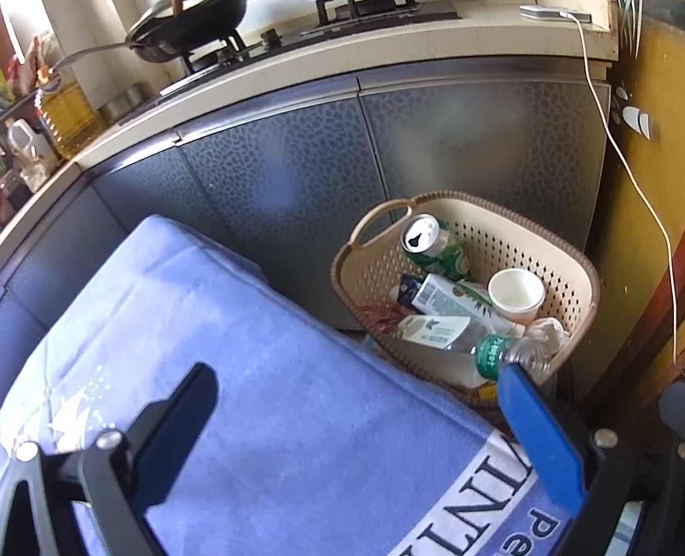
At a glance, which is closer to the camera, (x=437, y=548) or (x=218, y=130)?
(x=437, y=548)

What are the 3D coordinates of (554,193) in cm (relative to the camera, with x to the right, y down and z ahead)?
(33.9, -13.7, 46.1)

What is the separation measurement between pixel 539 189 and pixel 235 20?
751mm

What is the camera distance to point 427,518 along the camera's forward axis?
0.454 feet

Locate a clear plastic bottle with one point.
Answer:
[456, 332]

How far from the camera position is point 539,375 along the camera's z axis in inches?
9.30

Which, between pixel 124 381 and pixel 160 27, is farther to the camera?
pixel 160 27

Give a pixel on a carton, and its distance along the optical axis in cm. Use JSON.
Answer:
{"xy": [442, 297], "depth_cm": 37.8}

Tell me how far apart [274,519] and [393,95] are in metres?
0.49

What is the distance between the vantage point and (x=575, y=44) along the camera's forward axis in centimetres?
26.8

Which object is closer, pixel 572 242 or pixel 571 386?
pixel 572 242

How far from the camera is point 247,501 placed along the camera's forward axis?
0.16 metres

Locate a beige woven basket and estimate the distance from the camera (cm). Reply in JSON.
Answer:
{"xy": [580, 271], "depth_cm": 30.9}

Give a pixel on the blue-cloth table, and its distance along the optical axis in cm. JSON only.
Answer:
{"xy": [240, 397], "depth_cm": 19.9}

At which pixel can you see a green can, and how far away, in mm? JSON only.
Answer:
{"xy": [435, 247], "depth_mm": 409}

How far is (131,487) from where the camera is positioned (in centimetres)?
5.7

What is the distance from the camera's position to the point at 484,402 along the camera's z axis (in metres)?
0.25

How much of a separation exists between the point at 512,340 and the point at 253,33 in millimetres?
1074

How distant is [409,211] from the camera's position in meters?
0.46

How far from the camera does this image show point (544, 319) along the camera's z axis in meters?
0.36

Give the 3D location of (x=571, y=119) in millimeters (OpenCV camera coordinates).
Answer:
(320, -223, 361)

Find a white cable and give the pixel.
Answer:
(634,175)

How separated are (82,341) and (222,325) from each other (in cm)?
20.5
